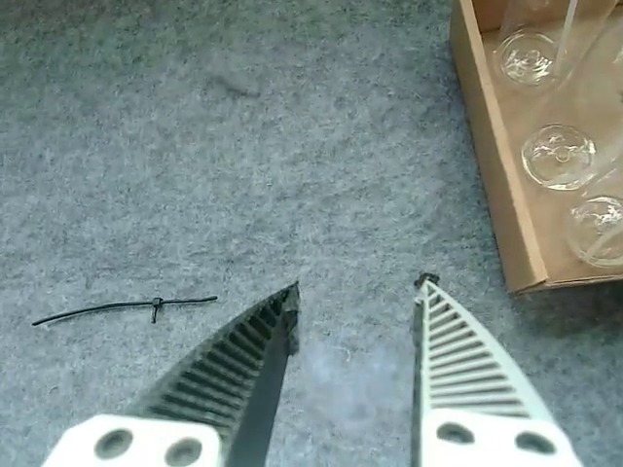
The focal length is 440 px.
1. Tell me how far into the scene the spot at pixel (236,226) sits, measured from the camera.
251 millimeters.
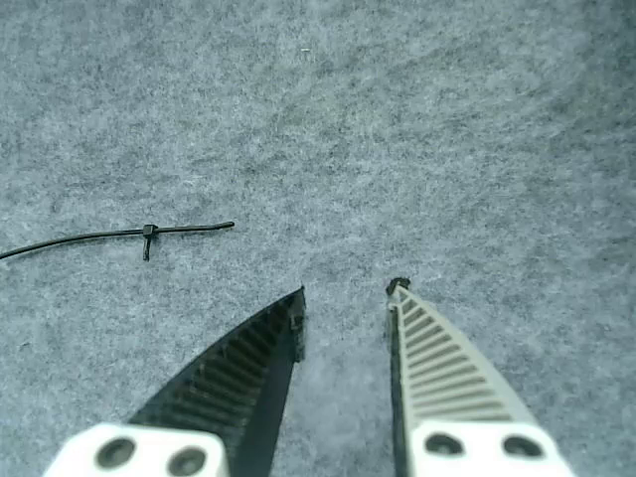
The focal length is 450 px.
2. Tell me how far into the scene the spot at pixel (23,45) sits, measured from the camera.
195 millimeters.
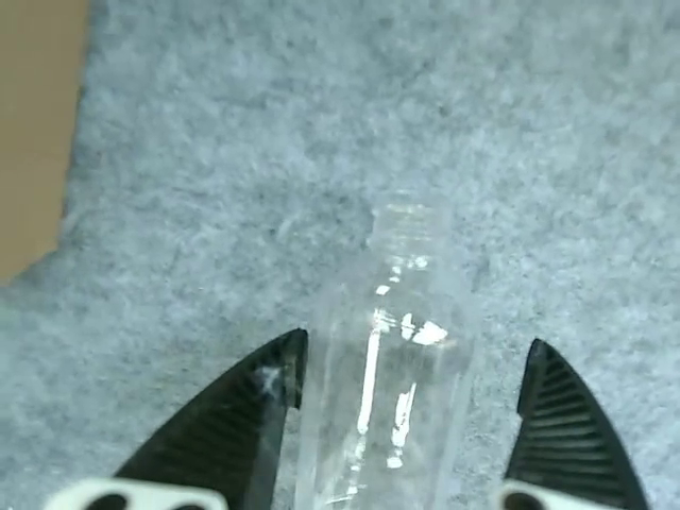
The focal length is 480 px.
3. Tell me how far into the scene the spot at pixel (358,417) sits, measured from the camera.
143 millimeters.
